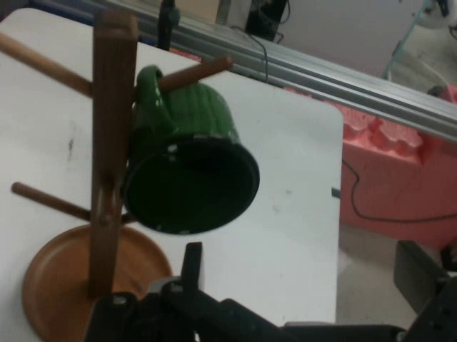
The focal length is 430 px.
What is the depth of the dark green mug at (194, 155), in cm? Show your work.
Real span ≈ 10.6 cm
Endpoints: (186, 233), (203, 85)
Apparent span = √((203 − 186)² + (233 − 85)²) = 149 px
Depth = focal length × real span / apparent span = 430 × 10.6 / 149 = 30.6 cm
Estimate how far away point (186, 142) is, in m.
0.25
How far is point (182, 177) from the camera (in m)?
0.34
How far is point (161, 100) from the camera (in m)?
0.25
